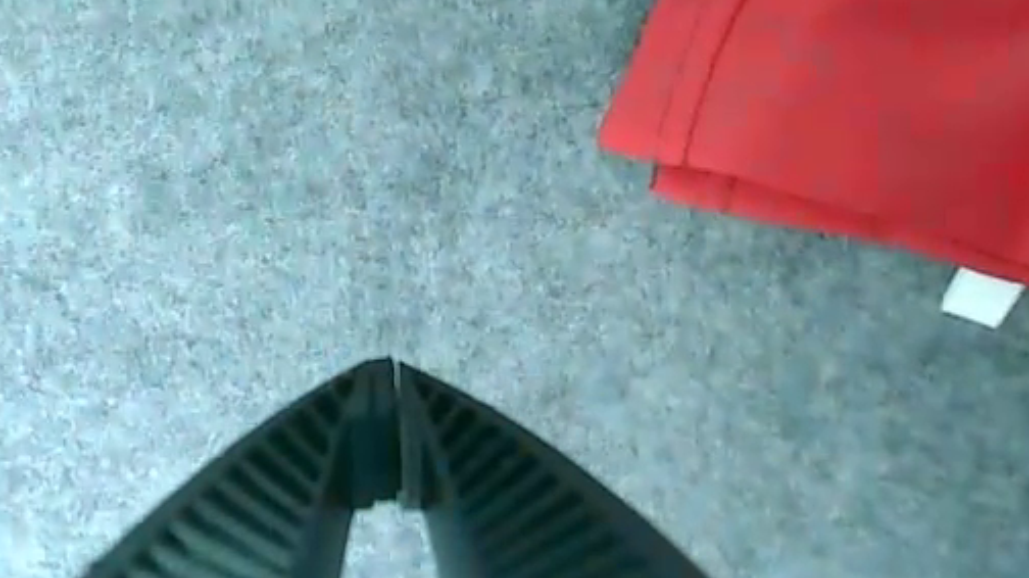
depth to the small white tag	22 cm.
